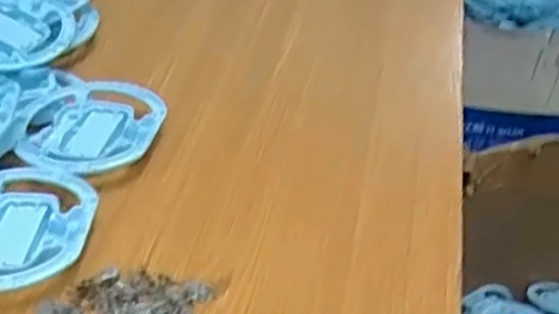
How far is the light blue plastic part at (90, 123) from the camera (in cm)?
51.3
